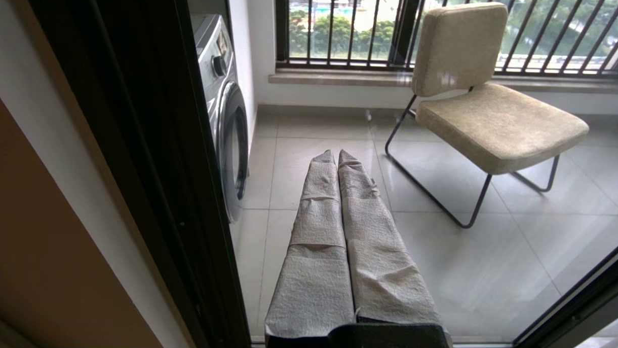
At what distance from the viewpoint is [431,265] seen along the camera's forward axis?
135.3cm

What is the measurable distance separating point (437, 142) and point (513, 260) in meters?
0.79

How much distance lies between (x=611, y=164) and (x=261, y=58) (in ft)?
6.77

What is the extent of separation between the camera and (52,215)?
0.36 meters

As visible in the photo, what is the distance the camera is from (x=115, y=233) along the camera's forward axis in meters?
0.44

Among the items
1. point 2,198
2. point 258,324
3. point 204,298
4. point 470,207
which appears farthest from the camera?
point 470,207

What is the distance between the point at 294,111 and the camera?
2.10m

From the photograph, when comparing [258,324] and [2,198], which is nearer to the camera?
[2,198]

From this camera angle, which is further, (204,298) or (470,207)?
(470,207)

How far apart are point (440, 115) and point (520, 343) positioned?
0.93 meters

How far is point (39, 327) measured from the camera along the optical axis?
55.6 centimetres

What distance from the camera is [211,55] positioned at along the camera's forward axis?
3.011 feet

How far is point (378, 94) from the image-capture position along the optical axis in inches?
80.73

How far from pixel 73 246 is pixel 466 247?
143.2 centimetres

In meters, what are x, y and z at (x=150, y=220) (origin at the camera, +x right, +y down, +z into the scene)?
(-0.236, 0.070, 0.486)

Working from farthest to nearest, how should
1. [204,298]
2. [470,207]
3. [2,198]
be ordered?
[470,207]
[204,298]
[2,198]

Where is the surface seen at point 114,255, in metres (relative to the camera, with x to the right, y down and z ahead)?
(-0.267, 0.113, 0.444)

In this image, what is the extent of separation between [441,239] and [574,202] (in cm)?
77.6

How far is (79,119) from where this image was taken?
366mm

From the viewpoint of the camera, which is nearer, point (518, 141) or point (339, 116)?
point (518, 141)

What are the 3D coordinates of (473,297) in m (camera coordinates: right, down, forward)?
(0.641, 0.479, 1.257)

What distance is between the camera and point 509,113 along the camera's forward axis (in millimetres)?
1524

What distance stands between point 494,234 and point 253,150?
1260 millimetres
